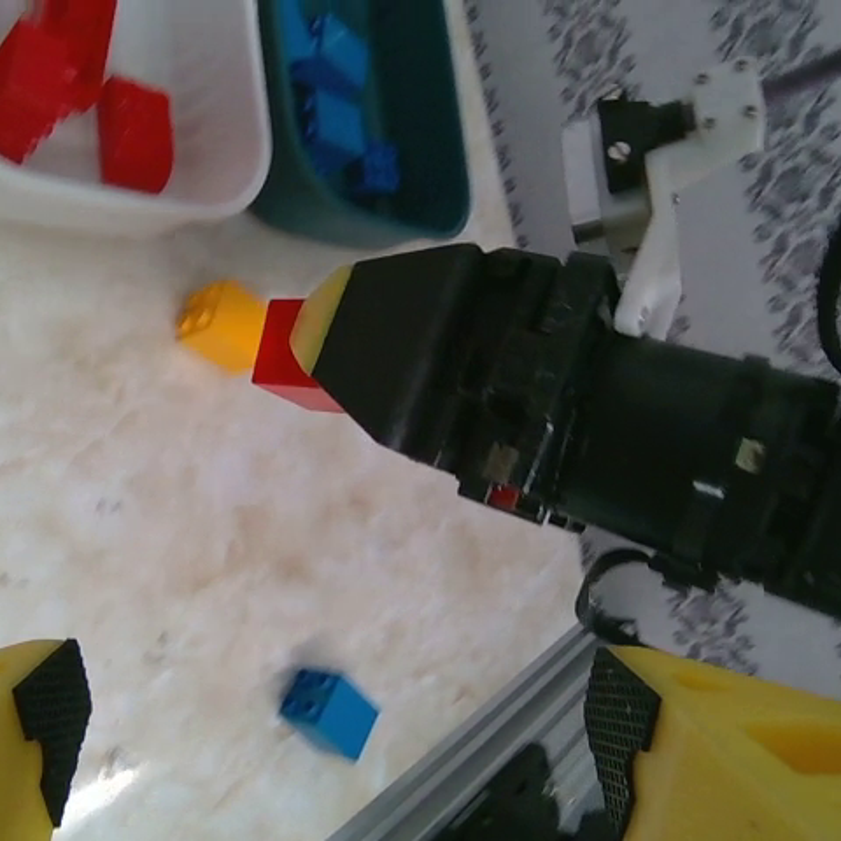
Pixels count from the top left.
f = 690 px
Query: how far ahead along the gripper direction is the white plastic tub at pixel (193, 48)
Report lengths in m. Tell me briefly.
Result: 0.343 m along the approach axis.
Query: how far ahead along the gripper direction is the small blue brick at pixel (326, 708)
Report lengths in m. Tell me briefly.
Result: 0.188 m along the approach axis.
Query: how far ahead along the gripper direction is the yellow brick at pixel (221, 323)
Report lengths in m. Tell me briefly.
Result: 0.262 m along the approach axis.
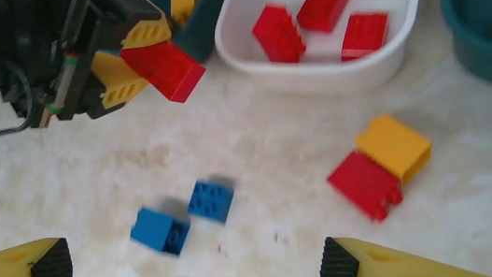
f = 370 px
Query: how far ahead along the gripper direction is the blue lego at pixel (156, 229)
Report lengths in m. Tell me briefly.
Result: 0.181 m along the approach axis.
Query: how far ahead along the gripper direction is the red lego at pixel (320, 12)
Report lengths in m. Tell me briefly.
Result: 0.286 m along the approach axis.
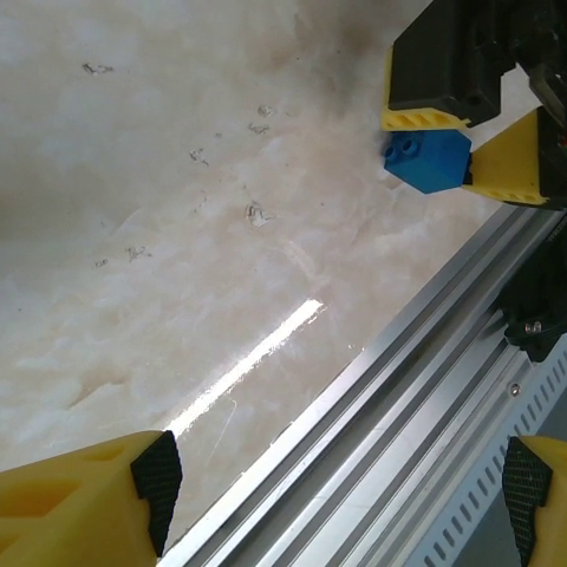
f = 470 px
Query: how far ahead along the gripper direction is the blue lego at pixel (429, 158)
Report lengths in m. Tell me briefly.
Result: 0.208 m along the approach axis.
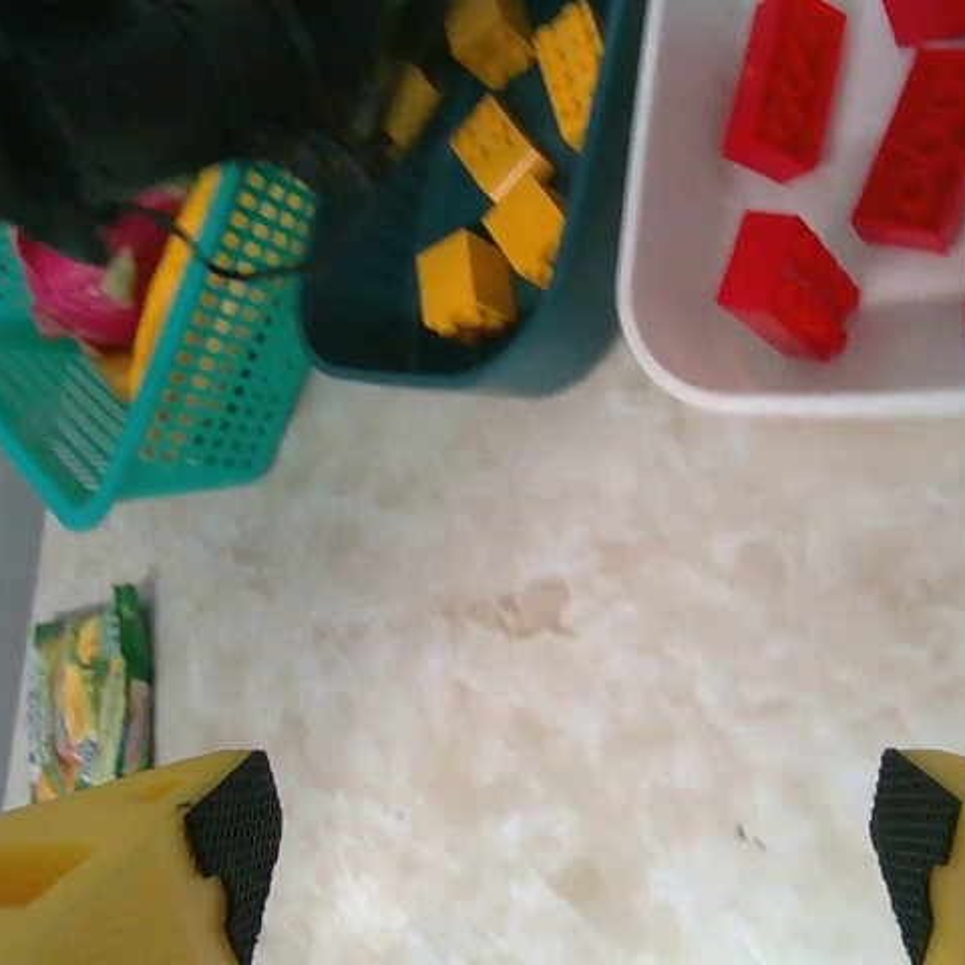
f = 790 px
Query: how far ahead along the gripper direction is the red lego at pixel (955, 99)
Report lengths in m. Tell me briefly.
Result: 0.226 m along the approach axis.
